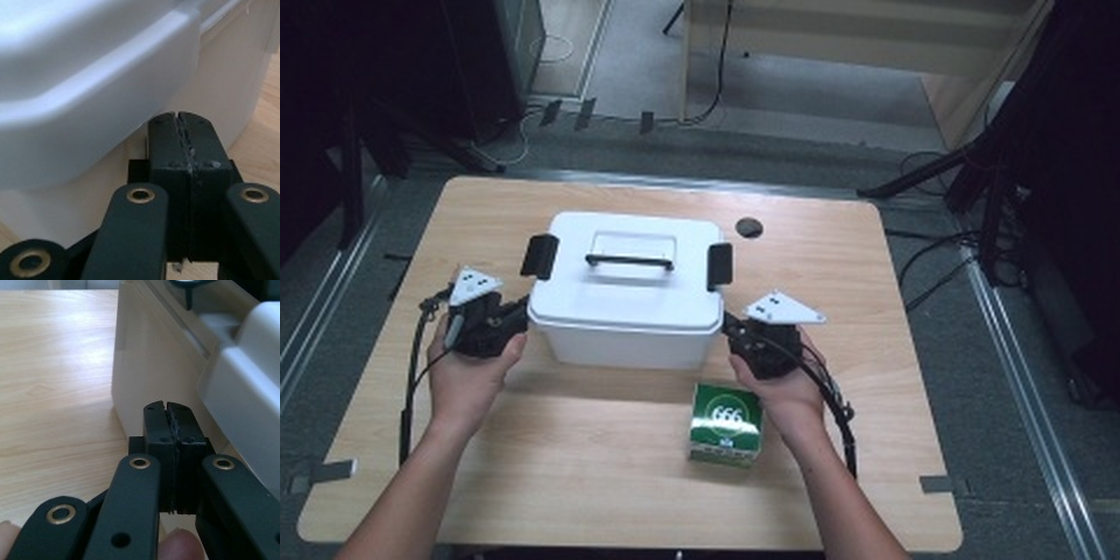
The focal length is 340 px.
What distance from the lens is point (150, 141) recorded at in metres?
0.089

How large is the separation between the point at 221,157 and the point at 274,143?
0.151 meters

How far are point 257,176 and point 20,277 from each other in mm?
170

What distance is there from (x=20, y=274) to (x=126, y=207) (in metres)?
0.022

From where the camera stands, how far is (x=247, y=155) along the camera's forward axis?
0.692 feet

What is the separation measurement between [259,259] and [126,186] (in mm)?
31

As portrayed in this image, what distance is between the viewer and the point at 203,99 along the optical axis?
0.446 ft

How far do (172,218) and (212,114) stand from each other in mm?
91

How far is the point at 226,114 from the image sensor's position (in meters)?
0.178

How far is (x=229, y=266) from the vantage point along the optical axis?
7.5 centimetres

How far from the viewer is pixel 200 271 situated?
6.64 inches

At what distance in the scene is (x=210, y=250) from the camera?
8.0cm

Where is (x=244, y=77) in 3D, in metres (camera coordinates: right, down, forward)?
(0.054, -0.033, 0.173)

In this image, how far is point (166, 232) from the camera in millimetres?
63

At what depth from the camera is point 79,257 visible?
6.5 centimetres

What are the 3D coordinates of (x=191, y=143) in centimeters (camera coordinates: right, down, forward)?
(1.3, 0.1, 8.7)

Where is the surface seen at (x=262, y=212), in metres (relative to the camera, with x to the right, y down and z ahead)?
(0.024, 0.014, 0.066)
